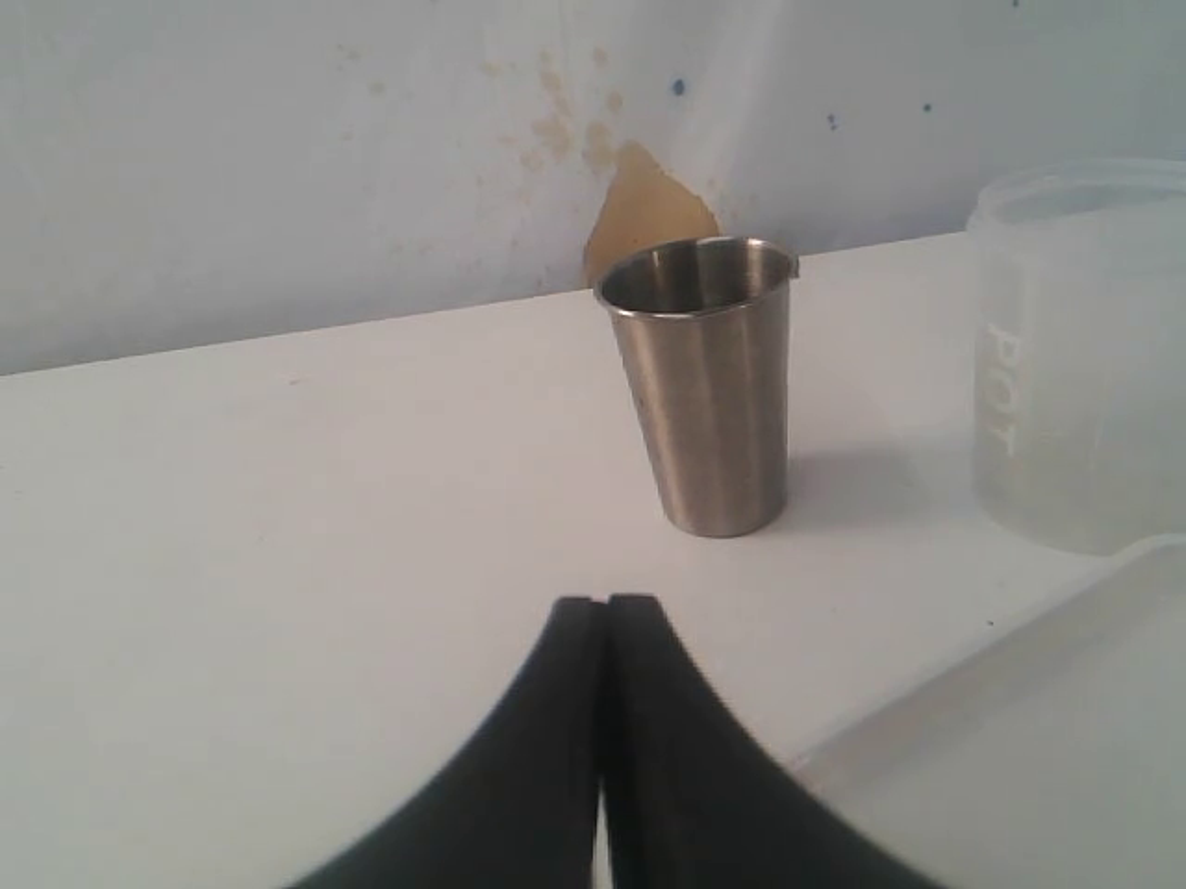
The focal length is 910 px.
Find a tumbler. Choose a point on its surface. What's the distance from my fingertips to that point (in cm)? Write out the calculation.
Where the fingertips would meet: pixel (602, 646), depth ≈ 12.0 cm
Tumbler: pixel (705, 386), depth ≈ 38.9 cm
Ahead = object depth - fingertip depth = 38.9 - 12.0 = 26.9 cm
Right of the fingertips ≈ 4.8 cm
Down from the fingertips ≈ -3.9 cm
Straight-line distance = sqrt(ahead^2 + right^2 + down^2) = sqrt(26.9^2 + 4.8^2 + (-3.9)^2) = 27.6 cm
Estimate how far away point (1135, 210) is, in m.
0.369
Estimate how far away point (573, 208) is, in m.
0.764
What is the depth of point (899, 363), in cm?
56.2
